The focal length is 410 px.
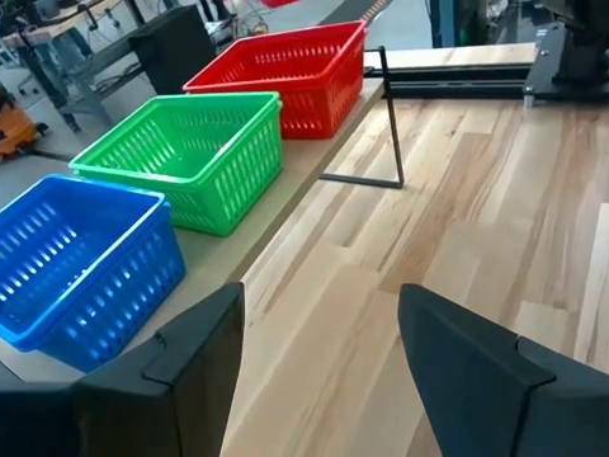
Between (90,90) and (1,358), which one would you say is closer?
(1,358)

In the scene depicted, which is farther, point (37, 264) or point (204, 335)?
point (37, 264)

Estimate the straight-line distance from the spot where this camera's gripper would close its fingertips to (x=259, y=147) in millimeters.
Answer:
224

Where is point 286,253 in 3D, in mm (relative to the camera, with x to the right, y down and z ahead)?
(-23, 30, 498)

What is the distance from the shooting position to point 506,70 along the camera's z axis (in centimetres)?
63.6

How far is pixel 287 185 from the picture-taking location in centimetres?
33.8

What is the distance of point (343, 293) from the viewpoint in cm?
43.0

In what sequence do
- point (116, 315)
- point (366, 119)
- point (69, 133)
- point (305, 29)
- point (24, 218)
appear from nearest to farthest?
point (116, 315), point (24, 218), point (305, 29), point (366, 119), point (69, 133)

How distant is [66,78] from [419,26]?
257.9 cm

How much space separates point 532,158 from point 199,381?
0.54 m

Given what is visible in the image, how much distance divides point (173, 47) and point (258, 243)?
317.5 centimetres

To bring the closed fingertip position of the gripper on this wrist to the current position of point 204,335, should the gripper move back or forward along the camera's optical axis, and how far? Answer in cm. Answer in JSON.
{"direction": "back", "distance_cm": 3.7}

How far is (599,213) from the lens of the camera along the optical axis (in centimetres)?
41.7

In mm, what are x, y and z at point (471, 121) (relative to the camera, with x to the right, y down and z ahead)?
(238, -153, 593)

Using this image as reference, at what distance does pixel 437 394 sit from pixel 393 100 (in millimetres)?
672

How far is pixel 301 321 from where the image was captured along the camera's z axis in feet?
1.37

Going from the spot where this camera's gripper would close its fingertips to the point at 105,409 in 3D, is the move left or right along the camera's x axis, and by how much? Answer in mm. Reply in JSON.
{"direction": "left", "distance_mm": 26}

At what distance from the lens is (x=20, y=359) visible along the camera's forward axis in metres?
0.25

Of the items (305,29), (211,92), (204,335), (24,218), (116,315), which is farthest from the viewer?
(305,29)

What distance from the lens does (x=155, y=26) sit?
290.2 cm

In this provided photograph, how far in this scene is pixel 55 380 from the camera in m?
0.24

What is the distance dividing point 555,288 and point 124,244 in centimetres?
35.7

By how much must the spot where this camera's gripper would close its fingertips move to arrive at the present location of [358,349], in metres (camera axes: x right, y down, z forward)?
(0.042, 0.091, 0.268)

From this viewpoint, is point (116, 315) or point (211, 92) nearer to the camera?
point (116, 315)

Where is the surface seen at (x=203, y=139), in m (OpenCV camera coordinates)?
(-0.096, -0.085, 0.387)

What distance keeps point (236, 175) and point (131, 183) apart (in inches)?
3.11

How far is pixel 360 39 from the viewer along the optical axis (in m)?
0.40
